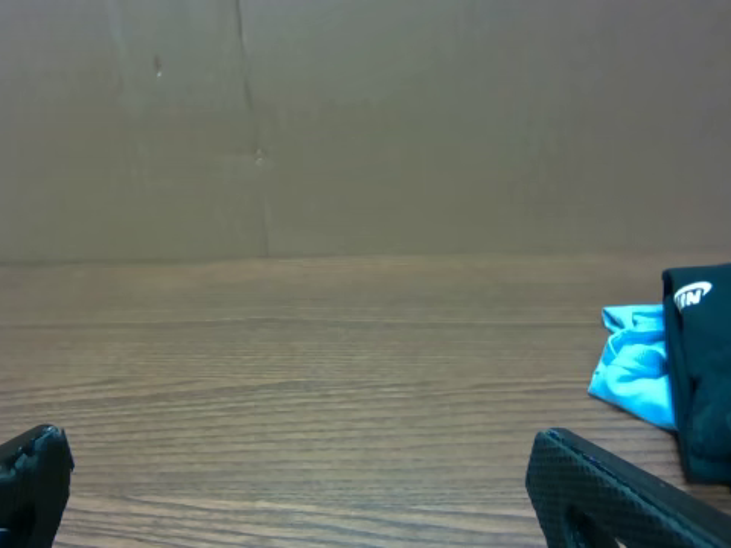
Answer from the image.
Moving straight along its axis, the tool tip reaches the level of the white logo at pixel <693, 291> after 0.240 meters.
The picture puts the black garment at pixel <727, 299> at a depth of 0.331 meters.
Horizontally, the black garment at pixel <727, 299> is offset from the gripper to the right.
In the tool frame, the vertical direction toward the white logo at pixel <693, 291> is down.
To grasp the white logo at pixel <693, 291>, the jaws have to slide right.
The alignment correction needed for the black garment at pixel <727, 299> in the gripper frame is 0.289 meters right and 0.083 meters down.
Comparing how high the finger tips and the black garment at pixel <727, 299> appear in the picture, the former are lower.
